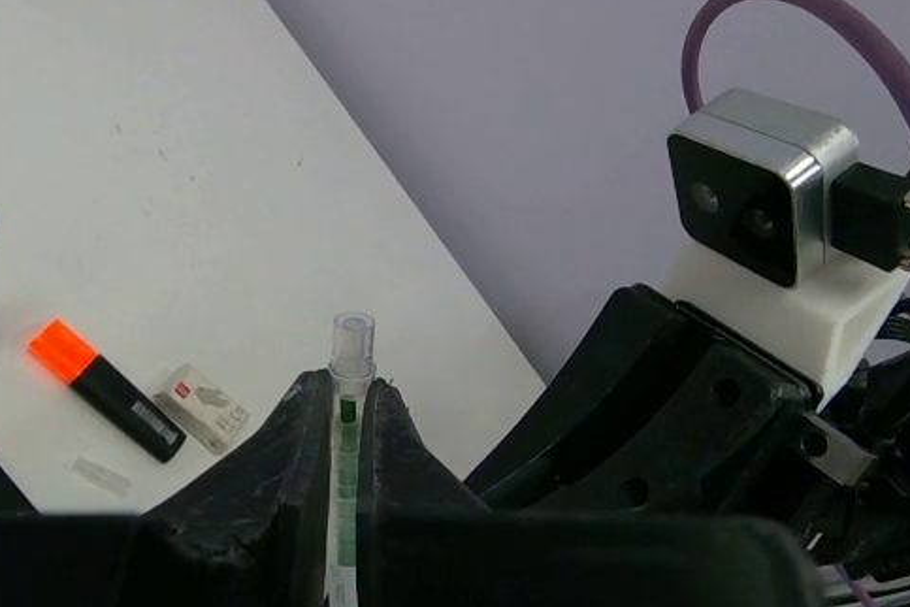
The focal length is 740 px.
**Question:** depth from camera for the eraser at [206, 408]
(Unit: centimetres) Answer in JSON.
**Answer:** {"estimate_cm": 46.4}

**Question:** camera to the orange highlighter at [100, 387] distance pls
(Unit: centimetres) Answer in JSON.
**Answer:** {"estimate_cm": 42.8}

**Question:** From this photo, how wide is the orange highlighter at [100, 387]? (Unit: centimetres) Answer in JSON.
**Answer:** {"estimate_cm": 2.6}

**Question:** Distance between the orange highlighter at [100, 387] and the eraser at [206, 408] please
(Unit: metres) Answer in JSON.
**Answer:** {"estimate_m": 0.066}

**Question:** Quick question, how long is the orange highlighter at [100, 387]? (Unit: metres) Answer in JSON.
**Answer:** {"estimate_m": 0.104}

